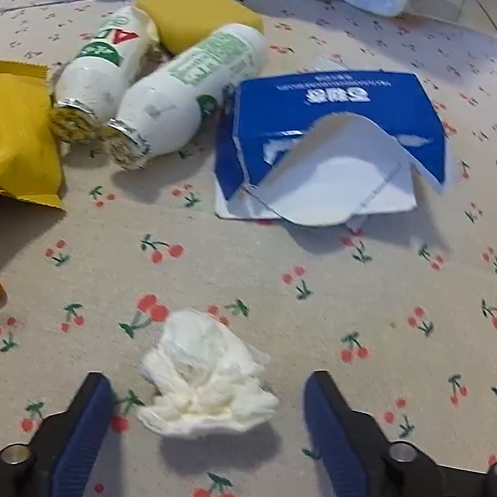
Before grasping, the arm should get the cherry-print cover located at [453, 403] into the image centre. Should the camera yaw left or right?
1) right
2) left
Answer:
1
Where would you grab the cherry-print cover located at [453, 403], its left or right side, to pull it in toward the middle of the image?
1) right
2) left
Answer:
2
